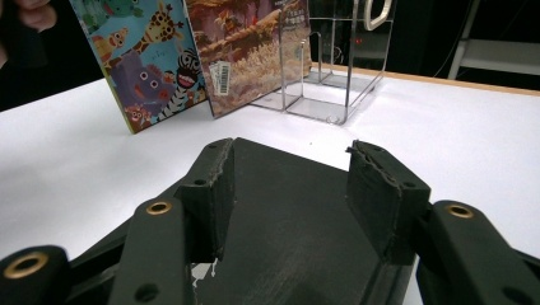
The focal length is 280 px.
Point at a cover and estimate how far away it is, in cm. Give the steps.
Pixel: (234, 24)
Endpoints: (200, 58), (308, 32)
Span in pixels = sqrt((308 - 200)^2 + (58 - 32)^2) = 111 px
Actual span ≈ 13.6 cm
Distance = focal length * actual span / span in pixels = 280 * 13.6 / 111 = 34.3 cm
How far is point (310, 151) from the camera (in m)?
0.276
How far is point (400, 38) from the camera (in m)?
1.472
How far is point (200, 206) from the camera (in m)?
0.075
